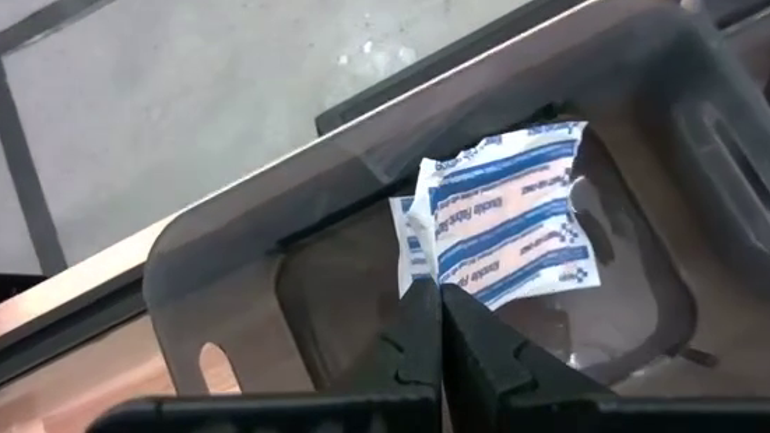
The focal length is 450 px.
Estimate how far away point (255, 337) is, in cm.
22.6
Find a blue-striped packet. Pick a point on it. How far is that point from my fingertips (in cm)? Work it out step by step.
Where the fingertips would meet: at (443, 302), depth ~ 11.0 cm
Blue-striped packet: at (505, 245), depth ~ 15.1 cm
Ahead = object depth - fingertip depth = 15.1 - 11.0 = 4.1 cm
Right of the fingertips ~ 2.4 cm
Down from the fingertips ~ -1.2 cm
Distance = sqrt(ahead**2 + right**2 + down**2) = sqrt(4.1**2 + 2.4**2 + (-1.2)**2) = 4.9 cm
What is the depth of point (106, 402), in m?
0.236
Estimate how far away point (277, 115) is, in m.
1.117
